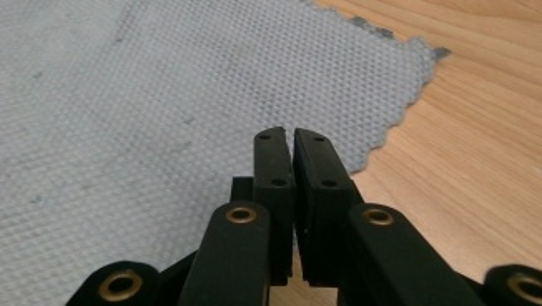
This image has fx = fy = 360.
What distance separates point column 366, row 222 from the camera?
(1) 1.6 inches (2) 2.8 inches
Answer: (2) 2.8 inches
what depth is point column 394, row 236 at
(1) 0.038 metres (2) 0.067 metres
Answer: (2) 0.067 metres
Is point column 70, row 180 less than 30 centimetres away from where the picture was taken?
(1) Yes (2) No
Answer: (1) Yes
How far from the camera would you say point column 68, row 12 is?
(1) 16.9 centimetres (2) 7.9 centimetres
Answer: (1) 16.9 centimetres
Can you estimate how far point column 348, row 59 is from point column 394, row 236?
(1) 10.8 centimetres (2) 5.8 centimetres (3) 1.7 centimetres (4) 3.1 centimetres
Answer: (1) 10.8 centimetres
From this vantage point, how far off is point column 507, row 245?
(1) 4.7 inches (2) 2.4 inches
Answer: (1) 4.7 inches
